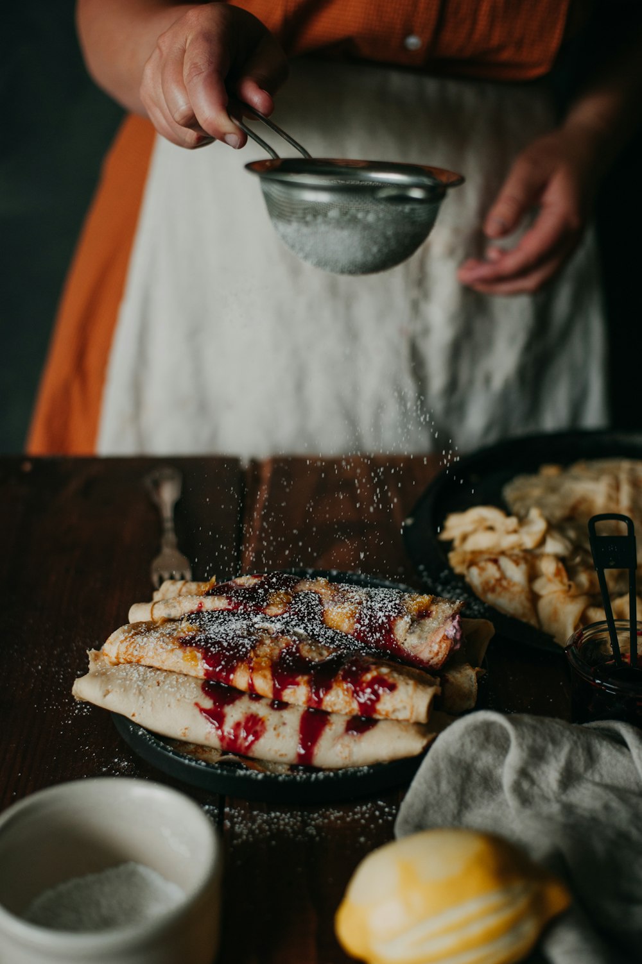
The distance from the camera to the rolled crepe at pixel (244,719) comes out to 68.8 centimetres.
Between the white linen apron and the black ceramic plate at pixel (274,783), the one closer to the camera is the black ceramic plate.
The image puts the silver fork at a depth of 99.9 centimetres.
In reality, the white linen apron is 44.4 centimetres wide.
